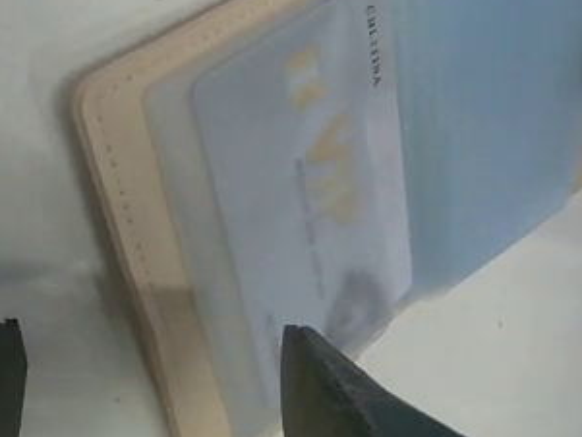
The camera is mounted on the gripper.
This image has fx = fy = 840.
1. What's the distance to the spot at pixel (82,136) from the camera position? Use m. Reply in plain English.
The depth of the spot at pixel (82,136) is 0.142 m.
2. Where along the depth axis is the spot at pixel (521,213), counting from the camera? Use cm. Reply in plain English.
The range from the camera to the spot at pixel (521,213) is 24.9 cm.
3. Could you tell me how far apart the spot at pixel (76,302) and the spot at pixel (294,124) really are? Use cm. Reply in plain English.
From the spot at pixel (76,302) to the spot at pixel (294,124) it is 5.7 cm.
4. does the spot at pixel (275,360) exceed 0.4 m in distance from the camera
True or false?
False.
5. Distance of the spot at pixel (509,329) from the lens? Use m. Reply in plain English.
The spot at pixel (509,329) lies at roughly 0.287 m from the camera.
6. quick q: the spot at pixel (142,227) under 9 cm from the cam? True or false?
False.
